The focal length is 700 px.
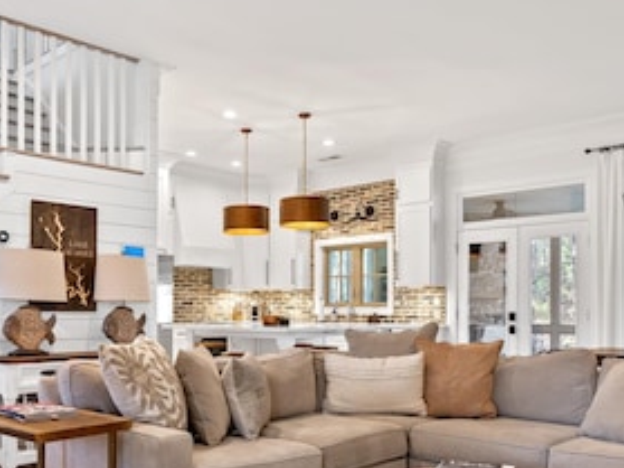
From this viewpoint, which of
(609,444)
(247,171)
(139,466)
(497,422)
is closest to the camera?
(139,466)

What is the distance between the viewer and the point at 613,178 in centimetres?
695

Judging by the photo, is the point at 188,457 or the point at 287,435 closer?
the point at 188,457

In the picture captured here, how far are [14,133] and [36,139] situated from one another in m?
1.23

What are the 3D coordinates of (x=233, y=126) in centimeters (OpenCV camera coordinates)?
(-83, -109, 744)

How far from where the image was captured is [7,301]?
15.6 feet

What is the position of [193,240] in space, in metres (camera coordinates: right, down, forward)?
(-1.59, 0.11, 9.27)

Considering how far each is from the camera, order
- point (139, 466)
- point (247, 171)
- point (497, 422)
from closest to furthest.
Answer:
point (139, 466), point (497, 422), point (247, 171)

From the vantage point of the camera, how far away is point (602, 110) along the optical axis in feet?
22.7

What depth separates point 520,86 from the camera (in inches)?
244

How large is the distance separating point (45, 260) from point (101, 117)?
1.54m

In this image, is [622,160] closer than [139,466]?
No

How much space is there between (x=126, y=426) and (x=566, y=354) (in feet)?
8.03

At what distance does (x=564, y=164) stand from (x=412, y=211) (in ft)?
5.52

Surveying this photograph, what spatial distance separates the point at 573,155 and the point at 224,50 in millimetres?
3920

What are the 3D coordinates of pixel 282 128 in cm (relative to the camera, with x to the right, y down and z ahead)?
(-32, -108, 753)

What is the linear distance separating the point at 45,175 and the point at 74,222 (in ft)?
1.25

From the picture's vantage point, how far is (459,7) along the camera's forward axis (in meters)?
4.64

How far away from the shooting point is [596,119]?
7.18 metres

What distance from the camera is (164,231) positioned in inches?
343

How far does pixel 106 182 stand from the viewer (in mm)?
5301

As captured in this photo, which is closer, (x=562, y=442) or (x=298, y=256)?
(x=562, y=442)

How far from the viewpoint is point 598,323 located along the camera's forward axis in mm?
6829
